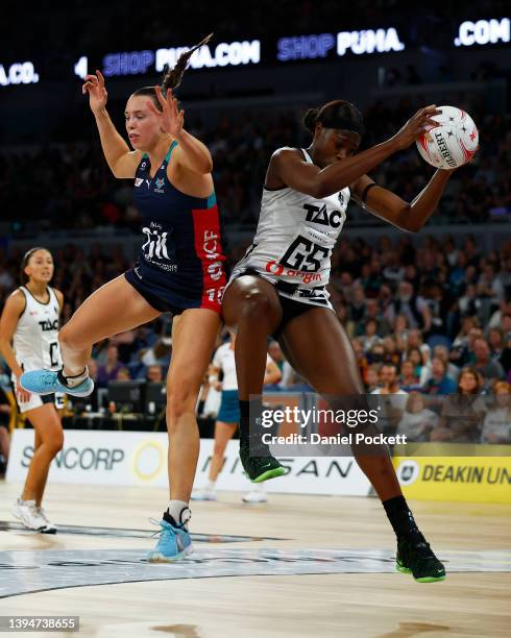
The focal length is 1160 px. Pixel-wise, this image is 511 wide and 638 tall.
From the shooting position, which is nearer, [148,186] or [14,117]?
[148,186]

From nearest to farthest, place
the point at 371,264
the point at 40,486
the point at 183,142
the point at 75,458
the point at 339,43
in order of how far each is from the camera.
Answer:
the point at 183,142 < the point at 40,486 < the point at 75,458 < the point at 371,264 < the point at 339,43

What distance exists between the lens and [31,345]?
9953mm

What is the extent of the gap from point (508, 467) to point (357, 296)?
574 cm

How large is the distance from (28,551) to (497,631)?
12.0 ft

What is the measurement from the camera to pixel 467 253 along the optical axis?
1858 cm

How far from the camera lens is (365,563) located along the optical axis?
7113mm

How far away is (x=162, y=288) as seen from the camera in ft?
21.1

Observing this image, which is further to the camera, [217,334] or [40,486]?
[40,486]

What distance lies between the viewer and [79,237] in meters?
24.1

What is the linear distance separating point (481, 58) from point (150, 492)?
13841 millimetres

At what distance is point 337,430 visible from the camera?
45.8ft

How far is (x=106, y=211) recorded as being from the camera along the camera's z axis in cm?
2486

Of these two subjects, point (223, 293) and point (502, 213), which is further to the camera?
point (502, 213)

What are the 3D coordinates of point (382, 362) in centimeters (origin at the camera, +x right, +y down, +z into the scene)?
(169, 58, 1542)

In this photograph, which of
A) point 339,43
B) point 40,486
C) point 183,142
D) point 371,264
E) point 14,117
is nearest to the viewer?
point 183,142

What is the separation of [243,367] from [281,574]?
1258 mm

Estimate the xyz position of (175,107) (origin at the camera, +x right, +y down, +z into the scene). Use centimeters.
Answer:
(-40, -107, 584)

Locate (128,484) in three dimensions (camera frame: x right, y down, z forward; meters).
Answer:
(-1.71, 2.23, 15.64)

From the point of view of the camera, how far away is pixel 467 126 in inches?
229

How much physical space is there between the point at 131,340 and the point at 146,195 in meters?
13.2

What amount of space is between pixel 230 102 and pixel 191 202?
68.2ft

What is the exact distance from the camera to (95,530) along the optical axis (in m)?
9.23
